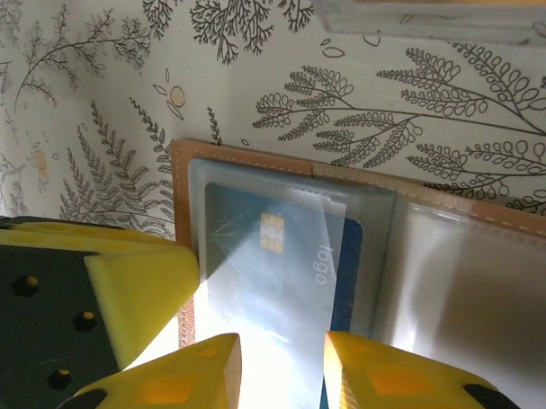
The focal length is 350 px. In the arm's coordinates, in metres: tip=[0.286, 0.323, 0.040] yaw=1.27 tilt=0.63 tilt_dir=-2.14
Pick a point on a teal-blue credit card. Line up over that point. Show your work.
Teal-blue credit card: pixel (344, 261)
Where the gripper would land: (307, 326)
Error right in the picture ≈ 0.011 m
Error up in the picture ≈ 0.023 m
Picture right, in the arm's axes = (cos(yaw), sin(yaw)) = (cos(1.27), sin(1.27)) = (0.296, 0.955)
Picture up, in the arm's axes = (-sin(yaw), cos(yaw)) = (-0.955, 0.296)
Move = error right × picture right + error up × picture up = 0.011 × (0.296, 0.955) + 0.023 × (-0.955, 0.296) = (-0.019, 0.017) m
New position = tip + move = (0.286, 0.323) + (-0.019, 0.017) = (0.267, 0.340) m
Length of the move = √((-0.019)² + 0.017²) = 0.025 m
Lined up before moving (within 0.02 m)? 0.025 ≥ 0.02, so no
